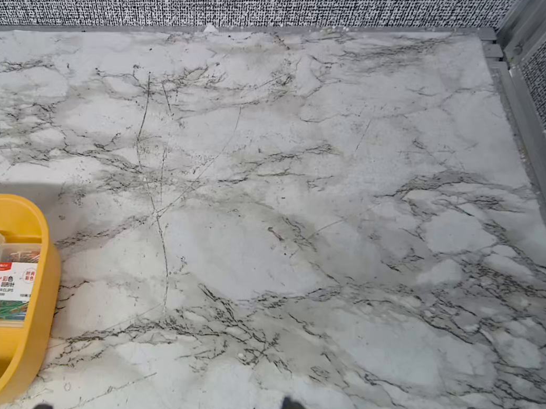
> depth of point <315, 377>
11.8 inches
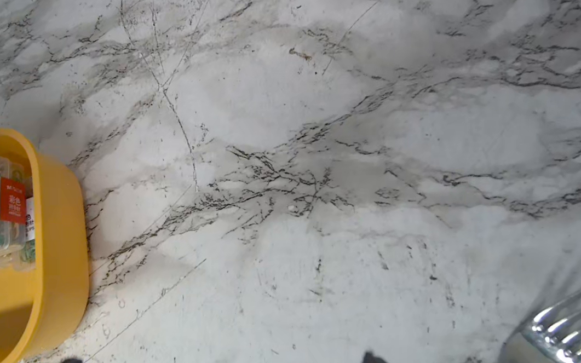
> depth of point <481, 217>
9.7 inches
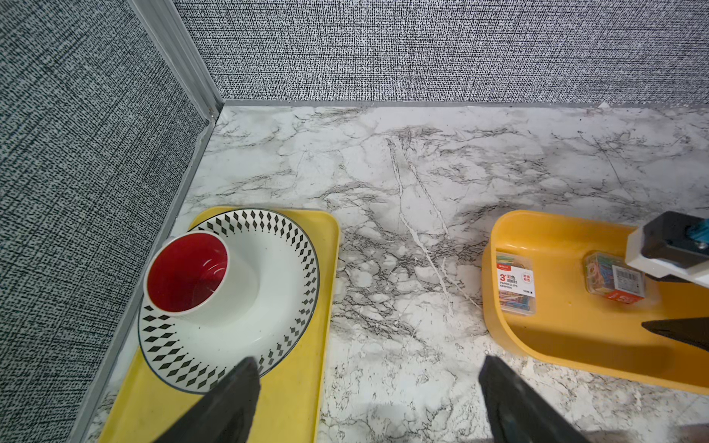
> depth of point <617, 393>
10.5 inches
